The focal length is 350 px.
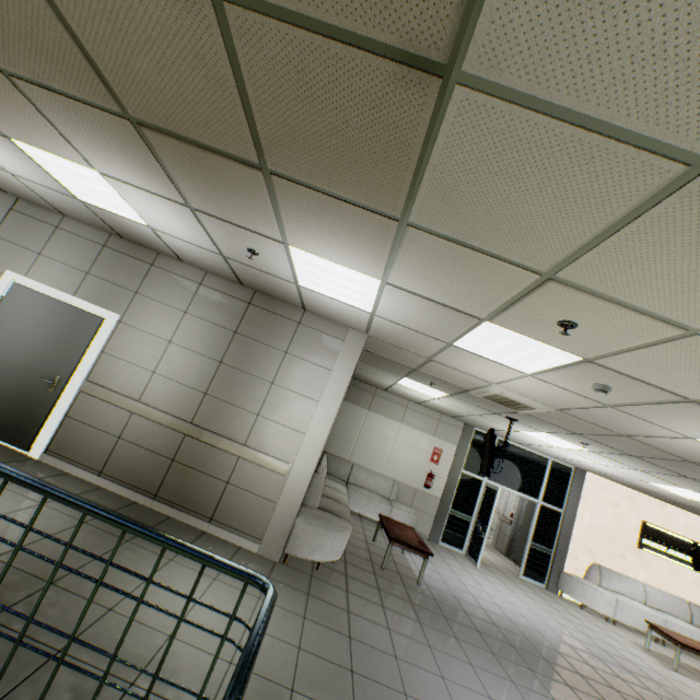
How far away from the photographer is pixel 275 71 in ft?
5.33

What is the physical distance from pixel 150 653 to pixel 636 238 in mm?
3914

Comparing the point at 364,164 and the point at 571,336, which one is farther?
the point at 571,336

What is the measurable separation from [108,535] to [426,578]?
515 centimetres

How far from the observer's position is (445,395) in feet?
24.2

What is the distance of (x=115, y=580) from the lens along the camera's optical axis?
3.00 metres

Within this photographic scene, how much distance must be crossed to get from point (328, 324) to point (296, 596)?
135 inches

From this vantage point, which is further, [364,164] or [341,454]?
[341,454]

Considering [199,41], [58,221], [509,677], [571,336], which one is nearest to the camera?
[199,41]

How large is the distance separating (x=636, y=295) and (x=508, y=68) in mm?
1618

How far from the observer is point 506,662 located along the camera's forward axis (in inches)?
172

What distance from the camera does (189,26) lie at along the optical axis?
1576mm

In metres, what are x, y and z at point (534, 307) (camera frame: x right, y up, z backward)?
(1.43, 0.33, -2.71)

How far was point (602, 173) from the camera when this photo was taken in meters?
1.48

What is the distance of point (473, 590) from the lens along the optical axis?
6664 mm

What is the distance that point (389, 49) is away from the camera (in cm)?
136

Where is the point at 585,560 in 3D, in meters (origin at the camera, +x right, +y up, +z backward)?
(6.30, -5.63, -9.36)

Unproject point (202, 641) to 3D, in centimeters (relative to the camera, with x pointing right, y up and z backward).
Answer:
(-114, -226, -272)

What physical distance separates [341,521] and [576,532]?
7.95 metres

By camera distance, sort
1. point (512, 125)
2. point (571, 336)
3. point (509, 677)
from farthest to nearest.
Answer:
point (509, 677)
point (571, 336)
point (512, 125)

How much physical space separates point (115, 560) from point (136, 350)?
282 cm

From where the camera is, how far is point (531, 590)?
8461 mm

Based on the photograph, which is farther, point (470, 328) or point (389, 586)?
point (389, 586)
